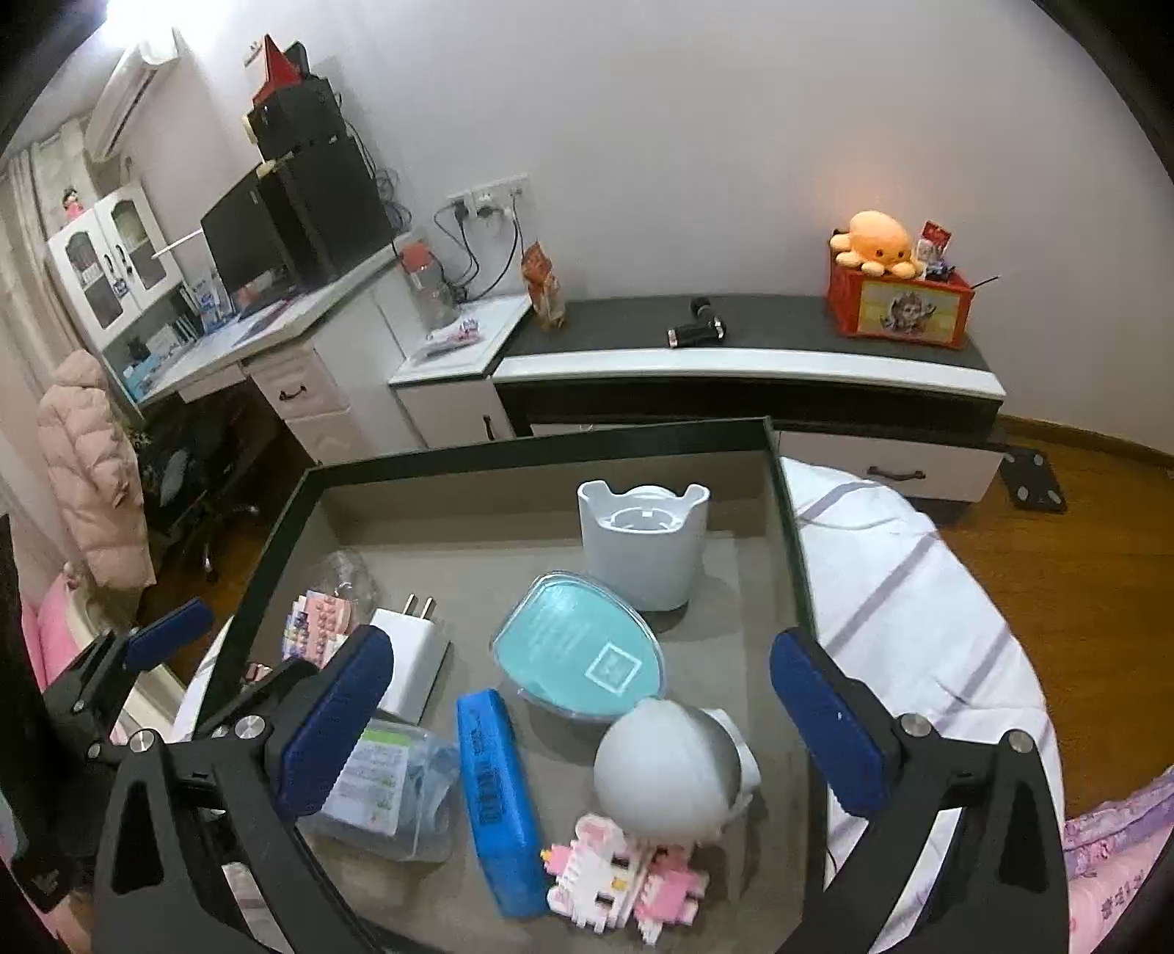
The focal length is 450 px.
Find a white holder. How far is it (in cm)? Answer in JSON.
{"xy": [646, 540], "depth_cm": 17.7}
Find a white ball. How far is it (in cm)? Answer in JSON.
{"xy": [665, 764], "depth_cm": 10.5}
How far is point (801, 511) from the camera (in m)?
0.223
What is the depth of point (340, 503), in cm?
27.6
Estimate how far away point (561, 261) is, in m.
1.097
